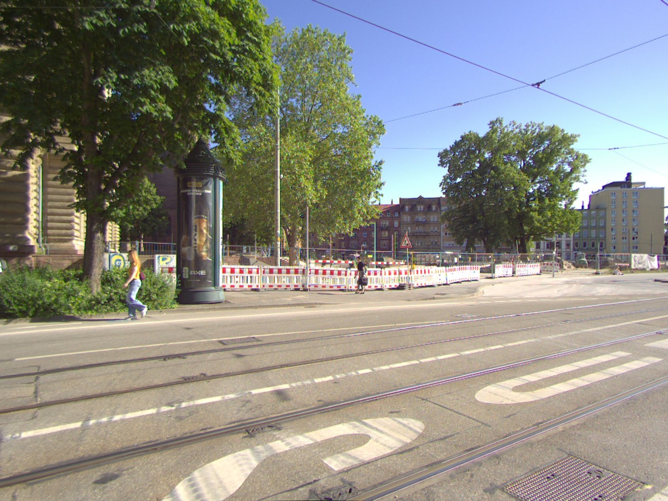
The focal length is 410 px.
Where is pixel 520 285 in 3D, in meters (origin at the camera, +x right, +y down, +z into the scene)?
(9.80, 1.80, 22.01)

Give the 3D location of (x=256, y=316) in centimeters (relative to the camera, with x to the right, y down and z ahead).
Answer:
(-194, 158, 1021)

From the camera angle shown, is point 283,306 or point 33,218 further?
point 33,218

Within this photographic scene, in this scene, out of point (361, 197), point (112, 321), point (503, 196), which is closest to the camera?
point (112, 321)

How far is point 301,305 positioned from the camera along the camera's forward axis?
511 inches

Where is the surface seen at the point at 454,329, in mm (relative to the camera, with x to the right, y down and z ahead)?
(2421, 1529, 8401)

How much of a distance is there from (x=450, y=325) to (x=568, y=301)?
6989mm

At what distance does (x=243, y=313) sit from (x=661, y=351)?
8.61 meters

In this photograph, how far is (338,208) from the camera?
3579 centimetres

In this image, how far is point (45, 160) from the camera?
74.6 ft

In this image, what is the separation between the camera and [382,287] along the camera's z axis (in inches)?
817

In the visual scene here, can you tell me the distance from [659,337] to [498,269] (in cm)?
2969

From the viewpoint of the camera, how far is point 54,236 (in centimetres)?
2290

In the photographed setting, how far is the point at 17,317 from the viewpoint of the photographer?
966 cm

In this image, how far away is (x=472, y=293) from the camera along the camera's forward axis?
17758 millimetres

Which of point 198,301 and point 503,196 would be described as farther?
point 503,196

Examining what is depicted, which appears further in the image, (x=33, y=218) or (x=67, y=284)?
(x=33, y=218)

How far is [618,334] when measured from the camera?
26.1ft

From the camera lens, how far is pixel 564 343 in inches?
281

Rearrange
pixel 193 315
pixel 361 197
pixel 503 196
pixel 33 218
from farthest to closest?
1. pixel 503 196
2. pixel 361 197
3. pixel 33 218
4. pixel 193 315

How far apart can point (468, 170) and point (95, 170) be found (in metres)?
56.7

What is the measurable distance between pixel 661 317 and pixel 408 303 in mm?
6331

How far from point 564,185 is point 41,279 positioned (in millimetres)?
65724
